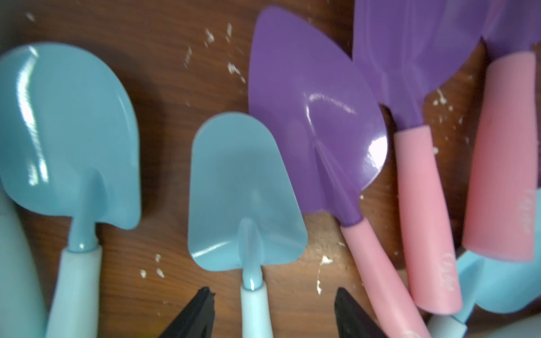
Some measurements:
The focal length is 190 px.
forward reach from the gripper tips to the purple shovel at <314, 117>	1.8 inches
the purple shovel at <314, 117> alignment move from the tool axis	right by 1.0 inches, up by 2.8 inches
